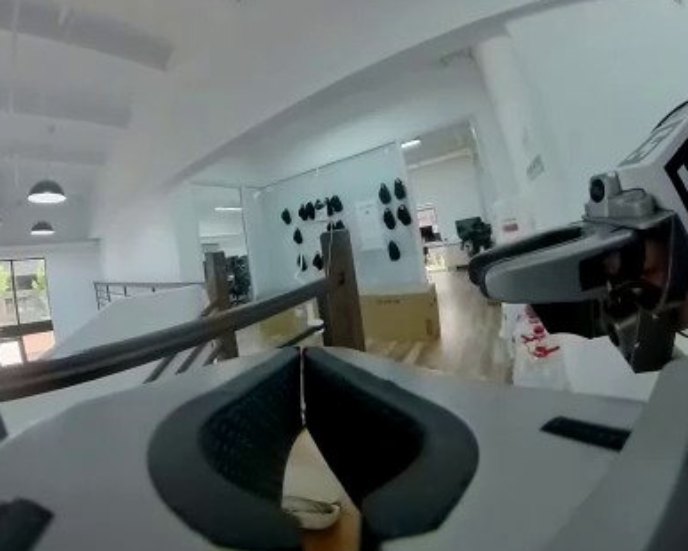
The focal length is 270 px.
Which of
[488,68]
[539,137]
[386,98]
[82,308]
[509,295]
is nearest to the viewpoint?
[509,295]

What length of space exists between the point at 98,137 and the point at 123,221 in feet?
5.05

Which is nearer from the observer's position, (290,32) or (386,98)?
(290,32)

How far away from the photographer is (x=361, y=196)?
3453 millimetres

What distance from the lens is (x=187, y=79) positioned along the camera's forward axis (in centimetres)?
196.1

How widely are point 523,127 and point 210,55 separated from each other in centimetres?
267.7

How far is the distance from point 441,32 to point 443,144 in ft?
16.06

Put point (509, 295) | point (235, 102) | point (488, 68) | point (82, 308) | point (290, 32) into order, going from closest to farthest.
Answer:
point (509, 295)
point (290, 32)
point (235, 102)
point (488, 68)
point (82, 308)

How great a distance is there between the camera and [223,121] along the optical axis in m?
1.80

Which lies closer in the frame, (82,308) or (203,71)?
(203,71)

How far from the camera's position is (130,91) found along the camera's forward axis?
2360 millimetres

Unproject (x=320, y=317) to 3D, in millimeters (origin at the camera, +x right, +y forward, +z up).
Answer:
(-121, 1458, -226)

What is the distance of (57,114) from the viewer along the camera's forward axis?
192.2 centimetres

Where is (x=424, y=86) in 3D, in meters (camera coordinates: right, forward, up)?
(1.077, 2.776, 2.260)

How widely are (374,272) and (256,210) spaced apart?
7.170 feet

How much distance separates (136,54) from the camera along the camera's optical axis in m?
1.76

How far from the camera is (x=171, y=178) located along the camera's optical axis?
240.0cm

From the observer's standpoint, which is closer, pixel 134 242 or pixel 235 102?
pixel 235 102

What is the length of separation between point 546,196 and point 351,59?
1403 millimetres

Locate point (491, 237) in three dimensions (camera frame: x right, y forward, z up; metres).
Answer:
(3.202, 5.567, 0.719)

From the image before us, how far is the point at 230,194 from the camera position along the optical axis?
475.4 cm

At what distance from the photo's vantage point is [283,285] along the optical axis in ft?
14.17

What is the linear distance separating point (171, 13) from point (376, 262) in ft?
12.28
